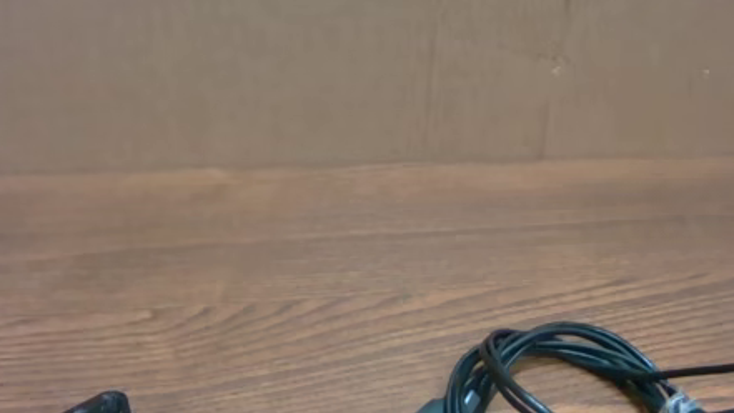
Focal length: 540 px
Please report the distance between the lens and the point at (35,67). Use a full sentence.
The point at (35,67) lies at roughly 0.538 meters from the camera.
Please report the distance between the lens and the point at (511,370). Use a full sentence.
The point at (511,370) lies at roughly 0.334 meters from the camera.
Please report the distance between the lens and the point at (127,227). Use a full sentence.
The point at (127,227) lies at roughly 0.489 meters from the camera.
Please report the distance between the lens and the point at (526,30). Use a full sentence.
The point at (526,30) lies at roughly 0.582 meters from the camera.
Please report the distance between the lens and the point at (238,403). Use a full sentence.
The point at (238,403) lies at roughly 0.313 meters from the camera.
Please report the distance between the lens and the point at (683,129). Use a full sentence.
The point at (683,129) lies at roughly 0.655 meters from the camera.
